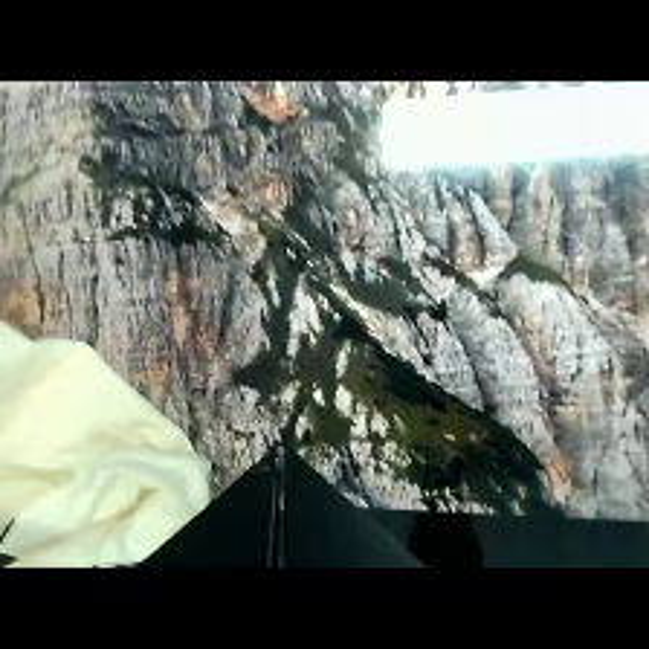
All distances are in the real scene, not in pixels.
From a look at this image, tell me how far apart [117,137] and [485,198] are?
255mm

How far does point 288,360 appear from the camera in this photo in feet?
1.512

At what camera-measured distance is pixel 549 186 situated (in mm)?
412

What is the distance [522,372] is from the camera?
0.429m

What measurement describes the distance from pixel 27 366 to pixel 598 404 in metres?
0.382

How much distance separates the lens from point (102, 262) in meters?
0.481

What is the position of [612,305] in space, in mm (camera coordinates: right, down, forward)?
(204, -35, 412)

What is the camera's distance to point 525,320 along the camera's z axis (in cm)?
42.4

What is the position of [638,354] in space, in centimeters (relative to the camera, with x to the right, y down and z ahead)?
(22.0, -0.4, 41.2)

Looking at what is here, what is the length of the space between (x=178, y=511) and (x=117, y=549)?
0.046 meters

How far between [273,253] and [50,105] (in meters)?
0.195

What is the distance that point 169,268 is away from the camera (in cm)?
47.2

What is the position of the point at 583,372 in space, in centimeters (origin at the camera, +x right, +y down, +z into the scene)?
(19.0, 0.7, 42.0)

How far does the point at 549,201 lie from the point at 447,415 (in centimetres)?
14.9

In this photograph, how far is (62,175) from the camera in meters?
0.480

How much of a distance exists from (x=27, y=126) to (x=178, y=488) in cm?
28.2

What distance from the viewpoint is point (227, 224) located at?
1.506 ft

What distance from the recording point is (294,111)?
440 mm
